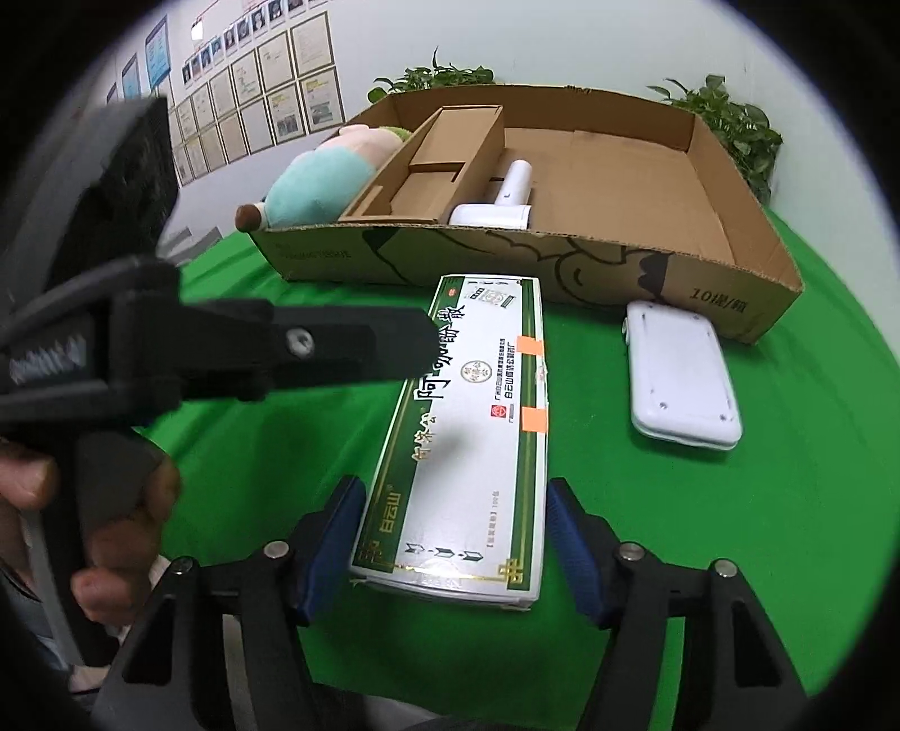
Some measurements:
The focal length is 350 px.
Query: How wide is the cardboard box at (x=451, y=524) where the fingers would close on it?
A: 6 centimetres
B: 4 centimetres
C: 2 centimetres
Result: A
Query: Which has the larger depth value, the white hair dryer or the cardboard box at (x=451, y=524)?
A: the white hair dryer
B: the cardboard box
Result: A
